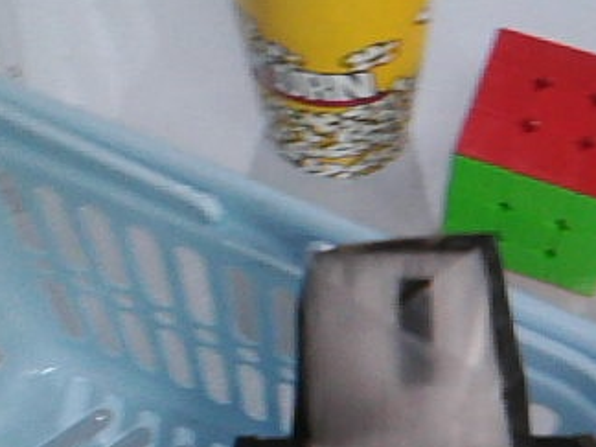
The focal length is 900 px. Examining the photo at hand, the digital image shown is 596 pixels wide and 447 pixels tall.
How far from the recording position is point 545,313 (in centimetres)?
26.9

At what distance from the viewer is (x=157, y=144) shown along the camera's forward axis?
0.309 metres

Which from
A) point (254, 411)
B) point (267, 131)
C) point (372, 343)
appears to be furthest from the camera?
point (267, 131)

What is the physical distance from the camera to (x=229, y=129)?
0.540 meters

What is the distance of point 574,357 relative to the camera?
0.263 m

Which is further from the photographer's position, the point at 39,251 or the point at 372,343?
the point at 39,251

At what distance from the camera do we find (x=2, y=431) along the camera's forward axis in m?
0.444

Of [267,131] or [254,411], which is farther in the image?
[267,131]

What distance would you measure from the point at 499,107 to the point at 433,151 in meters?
0.100

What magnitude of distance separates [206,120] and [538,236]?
0.210 meters

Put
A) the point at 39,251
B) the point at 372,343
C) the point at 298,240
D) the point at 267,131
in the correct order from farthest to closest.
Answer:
the point at 267,131, the point at 39,251, the point at 298,240, the point at 372,343

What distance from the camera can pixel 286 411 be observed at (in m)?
0.396

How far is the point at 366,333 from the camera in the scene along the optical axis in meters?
0.093

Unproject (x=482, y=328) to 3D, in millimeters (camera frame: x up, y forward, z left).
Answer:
(-11, 92, -19)

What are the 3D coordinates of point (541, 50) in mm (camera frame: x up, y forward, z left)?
(87, 451, -123)

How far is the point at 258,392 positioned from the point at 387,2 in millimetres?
178

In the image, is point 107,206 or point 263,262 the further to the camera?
point 107,206

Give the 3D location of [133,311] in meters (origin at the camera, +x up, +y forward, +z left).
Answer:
(-0.037, 0.389, 0.068)

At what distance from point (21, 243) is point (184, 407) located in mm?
116

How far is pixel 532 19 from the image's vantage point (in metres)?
0.584

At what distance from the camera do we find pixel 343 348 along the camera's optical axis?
0.307 feet

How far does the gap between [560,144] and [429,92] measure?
0.147m

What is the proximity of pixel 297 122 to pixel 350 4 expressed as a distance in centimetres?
10.1
